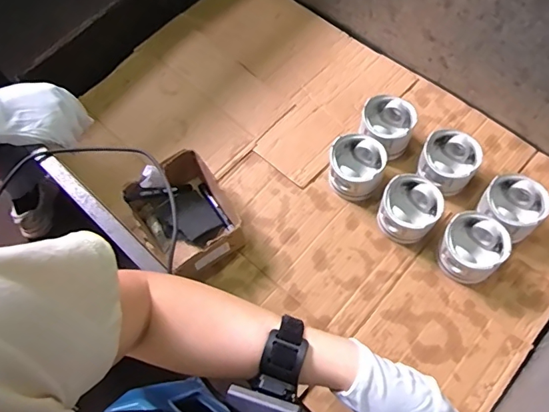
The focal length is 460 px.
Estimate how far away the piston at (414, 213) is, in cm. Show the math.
Opposite edges: (410, 173), (410, 244)
True size ~ 13.1 cm
Size in the image = 244 - 173 = 71 px
Depth = focal length * true size / size in the image = 460 * 13.1 / 71 = 84.9 cm
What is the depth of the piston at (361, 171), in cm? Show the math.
Opposite edges: (357, 133), (357, 201)
True size ~ 13.3 cm
Size in the image = 201 - 133 = 68 px
Depth = focal length * true size / size in the image = 460 * 13.3 / 68 = 90.0 cm
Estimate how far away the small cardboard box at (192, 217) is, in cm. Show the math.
Opposite edges: (144, 173), (207, 277)
True size ~ 23.1 cm
Size in the image = sqrt((207 - 144)**2 + (277 - 173)**2) = 122 px
Depth = focal length * true size / size in the image = 460 * 23.1 / 122 = 87.1 cm
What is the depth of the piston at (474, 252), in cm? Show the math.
Opposite edges: (438, 248), (511, 248)
True size ~ 13.1 cm
Size in the image = 511 - 438 = 73 px
Depth = focal length * true size / size in the image = 460 * 13.1 / 73 = 82.5 cm
